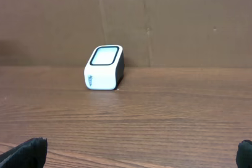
The side offset from the fingertips to the white barcode scanner at <104, 67> works out to 0.101 meters left.
From the lens, the white barcode scanner at <104, 67> is about 0.525 meters away.
